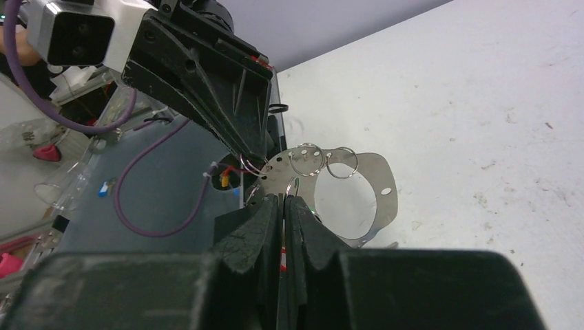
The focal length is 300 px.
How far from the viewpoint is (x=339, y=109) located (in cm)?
54.4

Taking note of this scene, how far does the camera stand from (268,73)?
244mm

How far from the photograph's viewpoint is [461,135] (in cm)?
41.4

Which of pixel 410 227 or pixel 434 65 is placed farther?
pixel 434 65

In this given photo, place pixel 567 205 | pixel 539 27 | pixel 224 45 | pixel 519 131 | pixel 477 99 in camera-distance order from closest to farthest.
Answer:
pixel 224 45 → pixel 567 205 → pixel 519 131 → pixel 477 99 → pixel 539 27

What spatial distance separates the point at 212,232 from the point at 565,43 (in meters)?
0.613

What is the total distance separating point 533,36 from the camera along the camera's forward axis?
1.576ft

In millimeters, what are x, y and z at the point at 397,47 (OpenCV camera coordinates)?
(217, -236, 599)

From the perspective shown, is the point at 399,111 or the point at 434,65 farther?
the point at 434,65

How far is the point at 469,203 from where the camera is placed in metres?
0.351

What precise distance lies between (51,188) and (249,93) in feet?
2.279

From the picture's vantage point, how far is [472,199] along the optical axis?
35.2 centimetres

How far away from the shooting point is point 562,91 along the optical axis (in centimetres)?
39.7

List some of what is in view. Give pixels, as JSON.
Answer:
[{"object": "keyring", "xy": [357, 166]}]

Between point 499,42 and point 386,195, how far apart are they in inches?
18.23

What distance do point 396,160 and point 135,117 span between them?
0.733 m

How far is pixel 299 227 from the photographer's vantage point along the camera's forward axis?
0.100 metres

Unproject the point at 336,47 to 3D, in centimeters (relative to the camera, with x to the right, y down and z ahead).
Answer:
(11.0, -27.7, 70.3)
